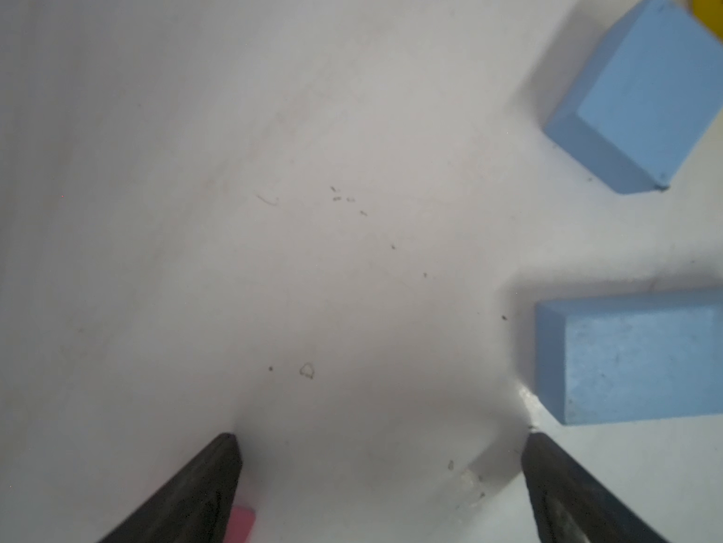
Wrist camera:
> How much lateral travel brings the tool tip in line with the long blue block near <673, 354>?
7 cm to the right, roughly.
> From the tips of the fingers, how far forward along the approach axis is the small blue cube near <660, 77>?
2 cm in the pointing direction.
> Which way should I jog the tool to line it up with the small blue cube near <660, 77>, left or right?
Pretty sure it's right.
